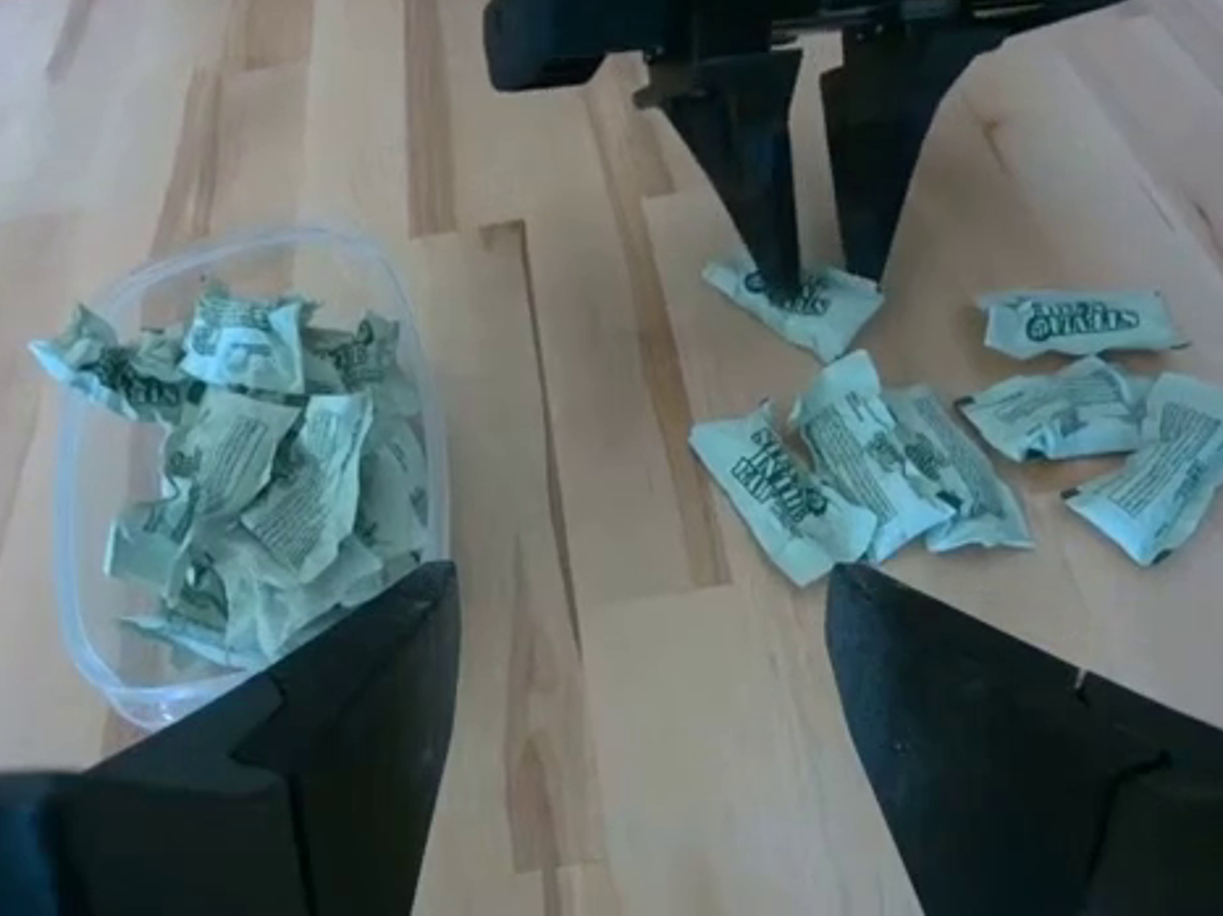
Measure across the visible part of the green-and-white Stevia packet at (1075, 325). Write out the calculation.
Physical size ≈ 5.7 cm
Opposite edges: (988, 325), (1171, 325)
Size in the image = 1171 - 988 = 183 px
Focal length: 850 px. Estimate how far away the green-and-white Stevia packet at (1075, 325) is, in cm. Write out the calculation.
Depth = focal length * physical size / size in the image = 850 * 5.7 / 183 = 26.5 cm
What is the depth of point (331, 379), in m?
0.236
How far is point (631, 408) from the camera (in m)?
0.264
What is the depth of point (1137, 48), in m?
0.329
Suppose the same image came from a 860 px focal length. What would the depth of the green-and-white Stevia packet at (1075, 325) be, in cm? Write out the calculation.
Depth = focal length * physical size / size in the image = 860 * 5.7 / 183 = 26.8 cm
